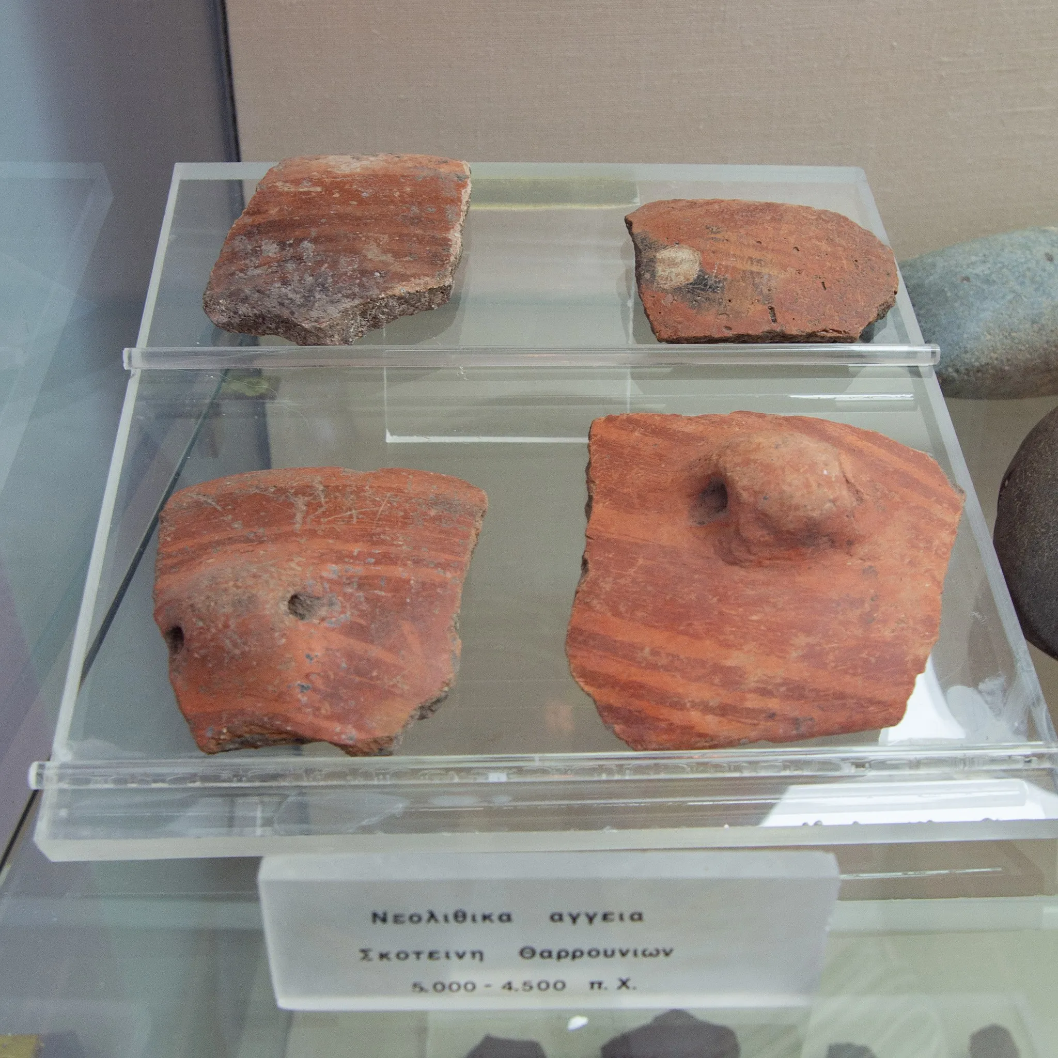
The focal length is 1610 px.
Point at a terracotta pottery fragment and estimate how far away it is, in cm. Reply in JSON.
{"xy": [757, 577], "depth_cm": 38.7}
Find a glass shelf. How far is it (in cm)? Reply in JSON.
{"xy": [508, 252], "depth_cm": 50.6}
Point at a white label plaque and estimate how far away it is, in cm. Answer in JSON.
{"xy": [546, 928], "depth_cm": 34.4}
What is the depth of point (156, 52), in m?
0.497
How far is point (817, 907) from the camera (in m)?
0.343
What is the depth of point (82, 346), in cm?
48.6
